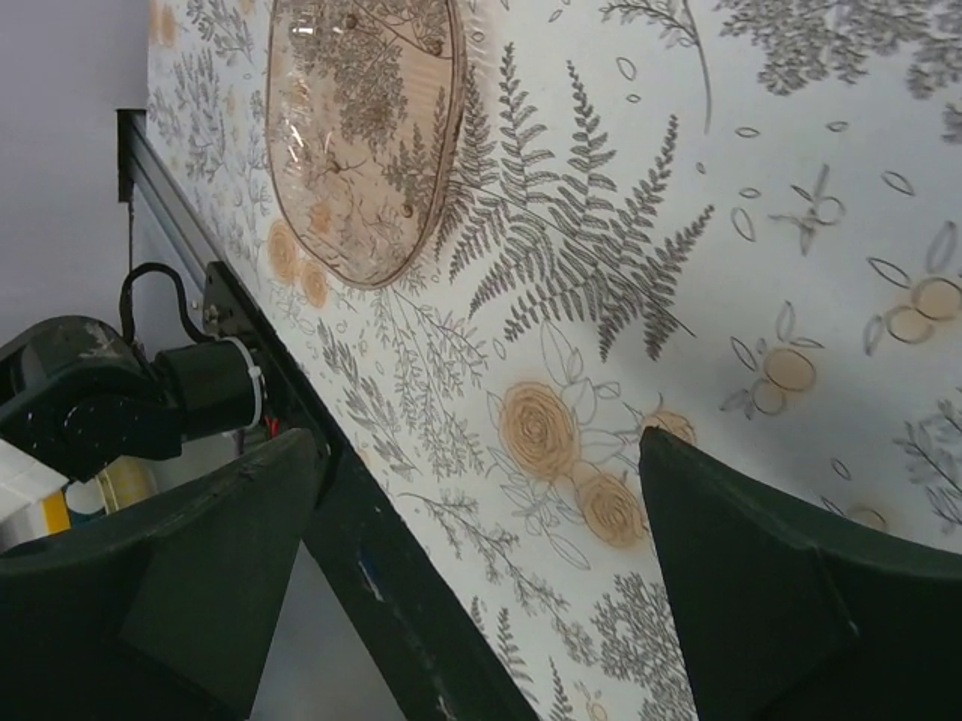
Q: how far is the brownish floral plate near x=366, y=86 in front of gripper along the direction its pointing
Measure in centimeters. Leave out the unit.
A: 18.9
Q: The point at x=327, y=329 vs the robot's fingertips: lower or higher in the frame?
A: higher
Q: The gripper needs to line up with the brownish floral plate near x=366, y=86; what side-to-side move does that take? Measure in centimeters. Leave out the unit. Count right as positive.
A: -5.2
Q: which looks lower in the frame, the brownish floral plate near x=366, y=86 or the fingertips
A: the fingertips
